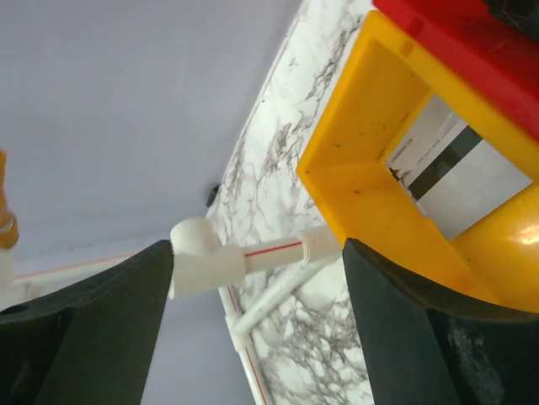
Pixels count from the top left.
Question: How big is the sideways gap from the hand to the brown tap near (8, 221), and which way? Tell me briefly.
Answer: Roughly 0.209 m left for the brown tap near (8, 221).

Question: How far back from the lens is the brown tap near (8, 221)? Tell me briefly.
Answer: Depth: 0.268 m.

